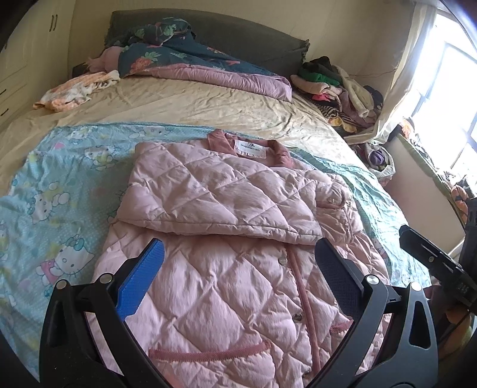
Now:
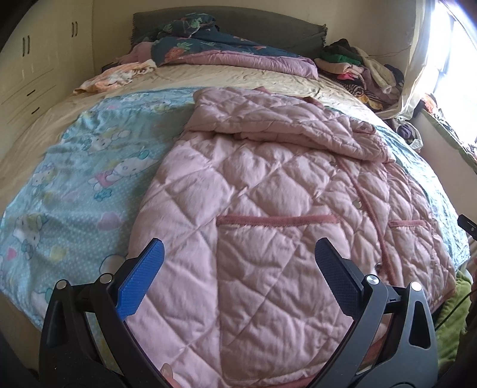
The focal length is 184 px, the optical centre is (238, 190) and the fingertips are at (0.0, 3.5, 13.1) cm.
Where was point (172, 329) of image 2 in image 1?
out of view
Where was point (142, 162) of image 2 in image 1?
[78, 255]
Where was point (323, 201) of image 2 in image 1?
[256, 329]
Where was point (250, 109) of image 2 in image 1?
[189, 195]
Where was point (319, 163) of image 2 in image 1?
[264, 269]
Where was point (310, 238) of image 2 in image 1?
[233, 371]
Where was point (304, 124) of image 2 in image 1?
[252, 223]
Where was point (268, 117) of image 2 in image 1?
[206, 218]
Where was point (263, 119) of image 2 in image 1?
[200, 220]
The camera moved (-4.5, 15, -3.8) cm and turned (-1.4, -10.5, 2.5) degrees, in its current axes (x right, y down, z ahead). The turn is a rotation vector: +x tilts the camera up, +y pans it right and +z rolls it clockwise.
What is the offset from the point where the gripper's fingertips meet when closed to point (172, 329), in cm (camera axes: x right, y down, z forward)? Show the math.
In image 1: out of view, so can't triangulate
Depth: about 10.5 cm
Right of the camera: about -5.1 cm
Down from the camera: about 10.7 cm
From the fingertips = (right, down, depth) - fingertips = (-5.1, 10.7, 10.5) - (0.0, 3.5, 13.1) = (-5.1, 7.2, -2.6) cm
Between the fingers? no
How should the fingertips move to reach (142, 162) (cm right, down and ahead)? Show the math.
In image 1: (78, 255)
Lens distortion: too large to triangulate
Depth: about 26.6 cm
Right of the camera: about -15.6 cm
Down from the camera: about -4.5 cm
From the fingertips = (right, down, depth) - fingertips = (-15.6, -4.5, 26.6) - (0.0, 3.5, 13.1) = (-15.6, -8.0, 13.5) cm
Between the fingers? no
